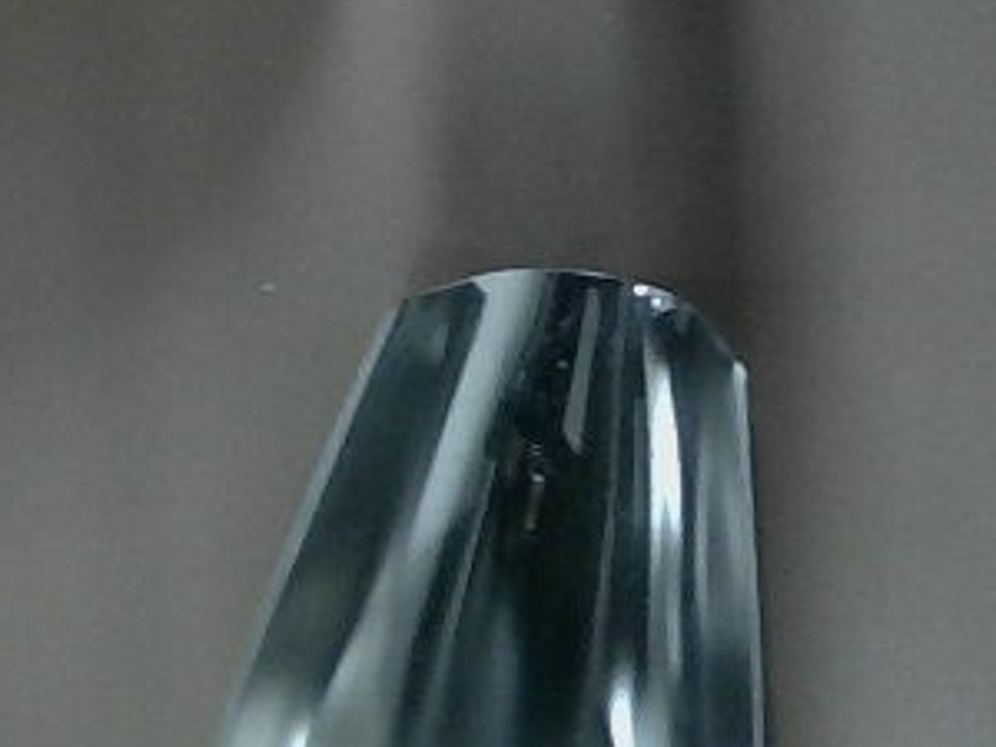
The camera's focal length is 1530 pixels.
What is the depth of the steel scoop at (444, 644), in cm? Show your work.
Actual span ~ 9.4 cm
Edges: (257, 644), (758, 644)
Span in the image = 758 - 257 = 501 px
Depth = focal length * actual span / span in the image = 1530 * 9.4 / 501 = 28.7 cm
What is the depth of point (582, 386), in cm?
29.5
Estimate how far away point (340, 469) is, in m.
0.295
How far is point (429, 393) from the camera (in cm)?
29.6
